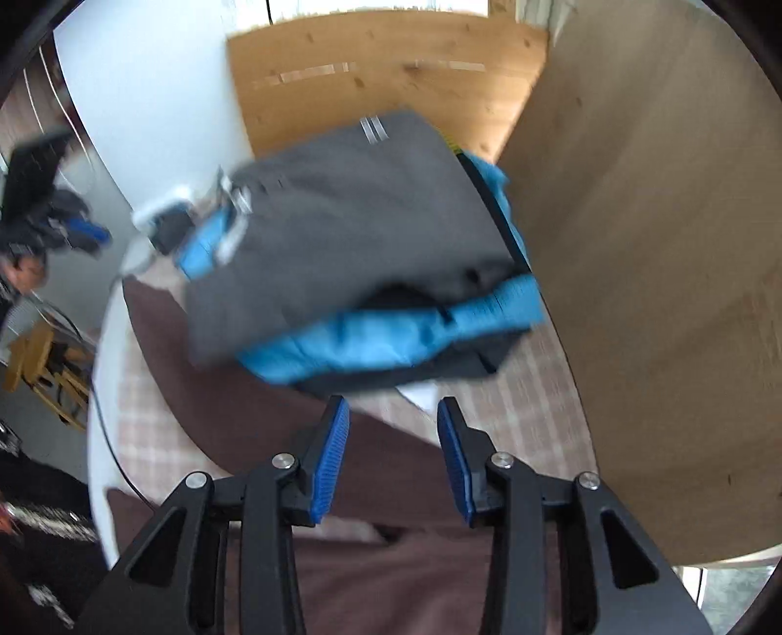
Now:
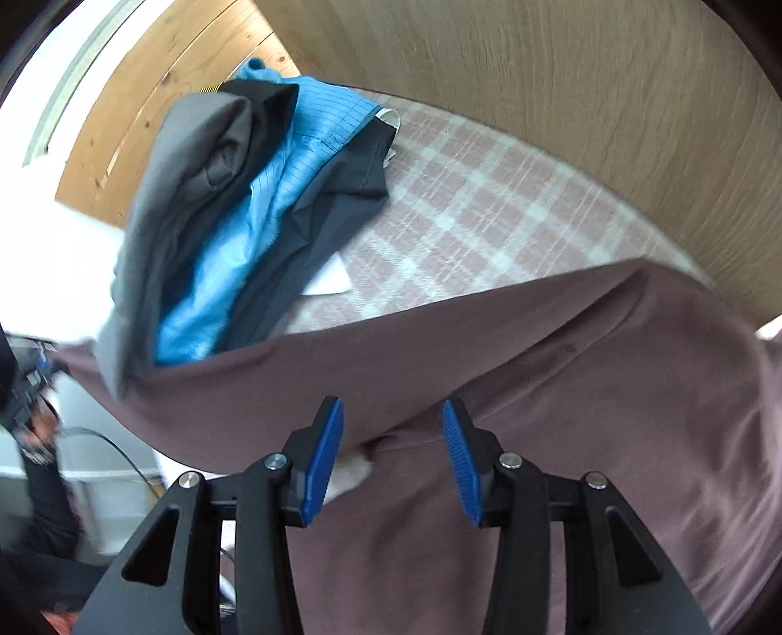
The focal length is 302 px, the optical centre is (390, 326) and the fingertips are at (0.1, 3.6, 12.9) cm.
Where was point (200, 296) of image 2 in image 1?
[348, 352]
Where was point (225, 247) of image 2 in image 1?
[391, 332]
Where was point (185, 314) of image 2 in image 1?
[324, 354]
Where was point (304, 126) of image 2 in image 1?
[502, 296]
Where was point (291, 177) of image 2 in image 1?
[472, 327]
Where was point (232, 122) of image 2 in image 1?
[491, 269]
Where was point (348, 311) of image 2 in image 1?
[419, 425]
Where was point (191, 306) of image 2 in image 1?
[334, 352]
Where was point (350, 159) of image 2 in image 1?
[499, 336]
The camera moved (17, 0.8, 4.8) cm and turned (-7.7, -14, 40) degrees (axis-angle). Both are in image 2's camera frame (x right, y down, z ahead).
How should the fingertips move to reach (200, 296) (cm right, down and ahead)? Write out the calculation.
Match in image 1: (348, 352)
Lens distortion: too large to triangulate
Estimated depth ~ 20.0 cm
Right of the camera ~ -14.8 cm
Down from the camera ~ -2.3 cm
Offset = (right, down, depth) - fingertips = (-14.8, -2.3, 20.0) - (0.1, 3.6, 12.9) = (-14.9, -5.9, 7.1) cm
If I closed now, would that point be between the fingertips? no
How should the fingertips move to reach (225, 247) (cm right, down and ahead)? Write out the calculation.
Match in image 1: (391, 332)
Lens distortion: too large to triangulate
Estimated depth ~ 20.0 cm
Right of the camera ~ -12.7 cm
Down from the camera ~ -6.0 cm
Offset = (right, down, depth) - fingertips = (-12.7, -6.0, 20.0) - (0.1, 3.6, 12.9) = (-12.8, -9.6, 7.1) cm
If I closed now, would that point be between the fingertips? no
